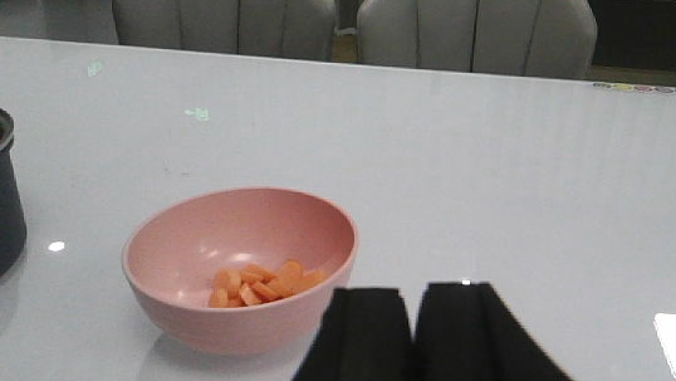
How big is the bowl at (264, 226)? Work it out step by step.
Actual size ~ 12.3 cm
Edges: (125, 270), (351, 270)
Apparent size = 351 - 125 = 226 px
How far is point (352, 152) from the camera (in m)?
0.63
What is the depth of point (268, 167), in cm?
58.9
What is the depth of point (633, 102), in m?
0.82
